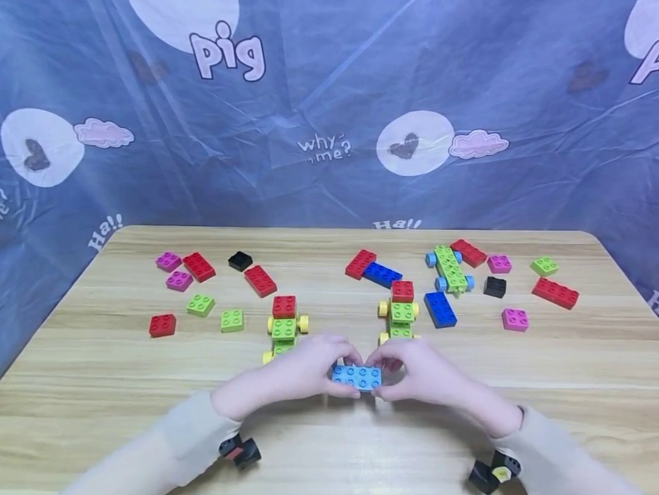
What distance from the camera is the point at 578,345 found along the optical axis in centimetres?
52.2

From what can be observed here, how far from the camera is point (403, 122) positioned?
53.4 cm

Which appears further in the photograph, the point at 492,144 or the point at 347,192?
the point at 347,192

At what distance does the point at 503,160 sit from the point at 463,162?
6.6cm

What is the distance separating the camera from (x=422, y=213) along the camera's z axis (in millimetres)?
685

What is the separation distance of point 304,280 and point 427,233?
27.4 centimetres

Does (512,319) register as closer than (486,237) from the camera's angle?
Yes

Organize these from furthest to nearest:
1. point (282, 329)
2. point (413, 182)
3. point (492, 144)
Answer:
point (413, 182) > point (492, 144) > point (282, 329)

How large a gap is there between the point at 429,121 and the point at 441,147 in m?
0.060

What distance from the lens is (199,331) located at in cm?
56.4

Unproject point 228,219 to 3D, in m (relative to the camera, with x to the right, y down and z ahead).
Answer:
(-0.207, -0.064, 0.725)

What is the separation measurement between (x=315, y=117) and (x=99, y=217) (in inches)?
18.79

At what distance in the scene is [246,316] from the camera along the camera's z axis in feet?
1.914

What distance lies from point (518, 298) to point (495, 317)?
0.206 ft

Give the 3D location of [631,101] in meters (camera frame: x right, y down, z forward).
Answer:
(0.449, -0.241, 0.501)

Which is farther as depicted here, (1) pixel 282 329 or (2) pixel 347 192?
(2) pixel 347 192

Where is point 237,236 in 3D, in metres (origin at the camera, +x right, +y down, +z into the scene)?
(-0.188, -0.025, 0.717)

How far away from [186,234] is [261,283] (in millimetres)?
229

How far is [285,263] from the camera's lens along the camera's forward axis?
662 millimetres

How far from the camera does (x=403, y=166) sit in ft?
1.956

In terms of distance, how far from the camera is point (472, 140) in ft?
1.828

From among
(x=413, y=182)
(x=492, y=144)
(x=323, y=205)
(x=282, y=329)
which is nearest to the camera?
(x=282, y=329)

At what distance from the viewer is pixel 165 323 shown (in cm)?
55.1
